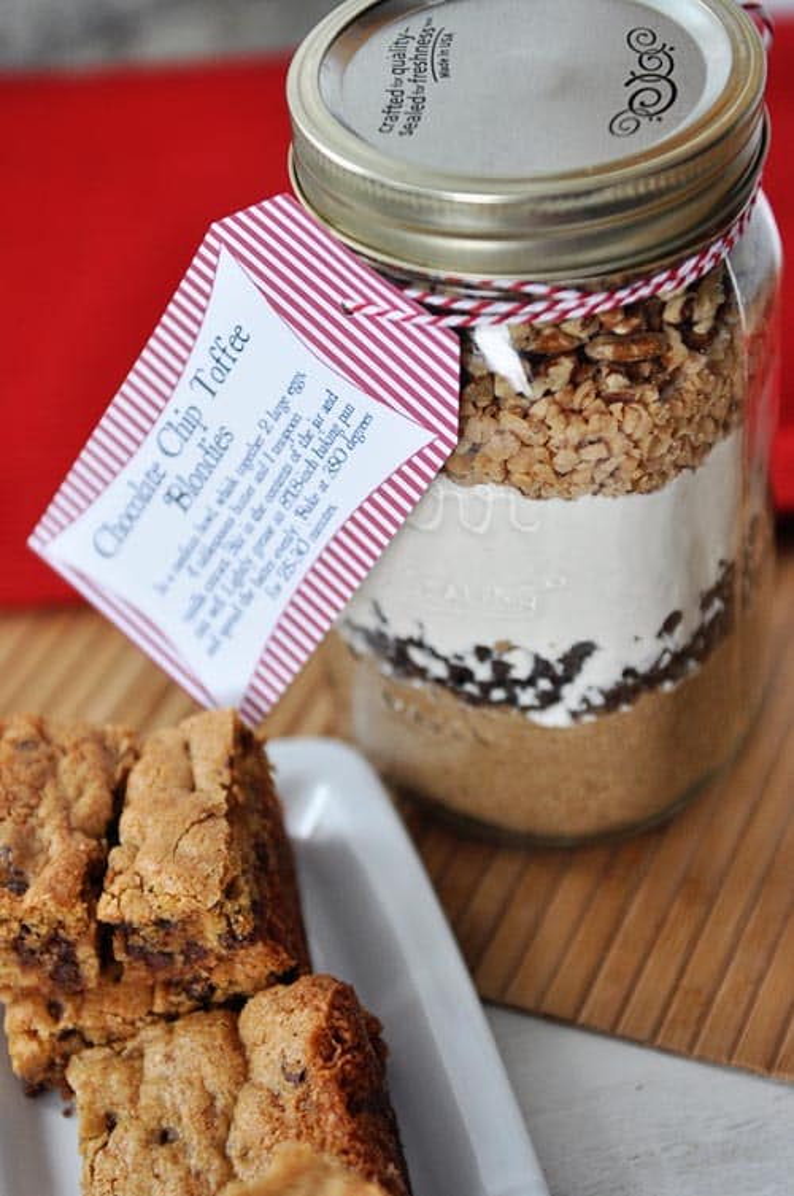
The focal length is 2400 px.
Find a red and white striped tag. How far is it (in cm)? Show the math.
Location: (254, 458)
Endpoints: (164, 667), (350, 253)
Span in the image = sqrt((350 - 164)^2 + (667 - 253)^2) = 454 px
True span: about 9.4 cm
Depth = focal length * true span / span in the image = 2400 * 9.4 / 454 = 49.7 cm
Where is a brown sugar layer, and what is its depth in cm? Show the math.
Location: (567, 756)
Endpoints: (370, 756), (745, 728)
Span in the image = sqrt((745 - 370)^2 + (756 - 728)^2) = 376 px
True span: about 8.4 cm
Depth = focal length * true span / span in the image = 2400 * 8.4 / 376 = 53.6 cm
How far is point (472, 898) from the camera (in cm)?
54.0
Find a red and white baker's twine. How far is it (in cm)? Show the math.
Location: (551, 296)
Endpoints: (351, 315), (729, 251)
Span in the image = sqrt((729 - 351)^2 + (315 - 251)^2) = 383 px
True span: about 7.3 cm
Depth = focal length * true span / span in the image = 2400 * 7.3 / 383 = 45.7 cm
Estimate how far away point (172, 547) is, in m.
0.516
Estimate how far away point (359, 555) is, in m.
0.499
